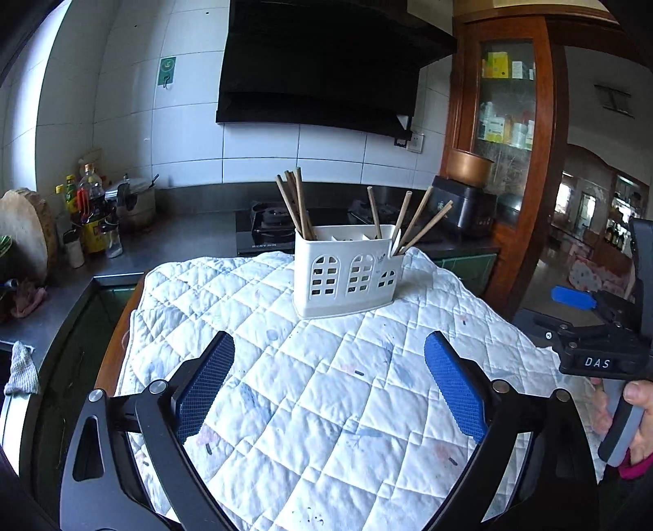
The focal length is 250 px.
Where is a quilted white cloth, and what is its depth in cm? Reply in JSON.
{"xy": [329, 426], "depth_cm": 24.6}
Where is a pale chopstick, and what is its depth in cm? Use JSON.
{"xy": [438, 216], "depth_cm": 37.8}
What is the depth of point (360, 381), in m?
0.313
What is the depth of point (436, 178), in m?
1.062
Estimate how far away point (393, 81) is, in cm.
90.7
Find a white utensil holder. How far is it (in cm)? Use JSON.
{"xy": [347, 271], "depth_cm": 40.0}
